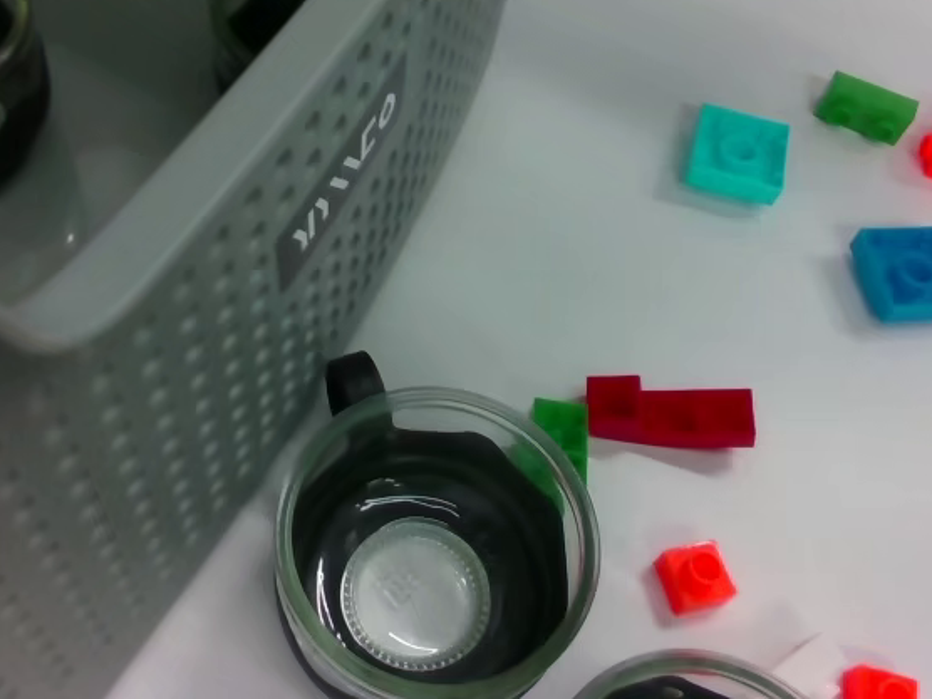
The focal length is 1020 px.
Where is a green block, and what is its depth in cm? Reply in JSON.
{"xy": [855, 104], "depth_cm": 37.4}
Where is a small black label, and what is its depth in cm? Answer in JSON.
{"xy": [361, 150], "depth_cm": 22.1}
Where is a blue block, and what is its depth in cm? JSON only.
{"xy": [900, 264], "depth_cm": 33.6}
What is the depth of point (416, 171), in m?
0.288
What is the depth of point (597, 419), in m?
0.298
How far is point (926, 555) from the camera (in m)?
0.293
